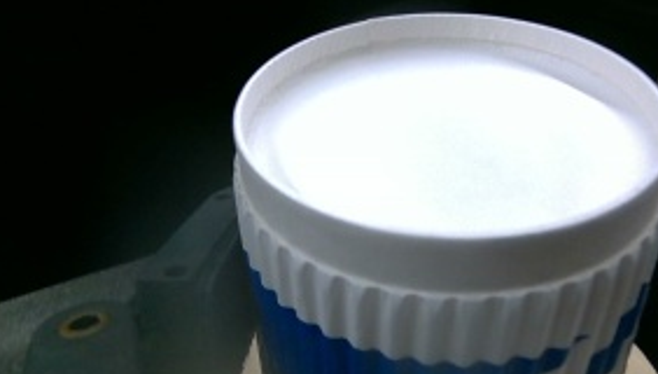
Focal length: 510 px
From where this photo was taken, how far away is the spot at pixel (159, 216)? 4.5 feet
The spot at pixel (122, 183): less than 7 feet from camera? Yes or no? Yes
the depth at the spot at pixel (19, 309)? 5.5 feet
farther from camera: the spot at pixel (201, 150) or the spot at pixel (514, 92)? The spot at pixel (201, 150)
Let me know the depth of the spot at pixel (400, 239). 0.2 feet
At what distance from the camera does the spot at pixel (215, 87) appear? 3.9 feet
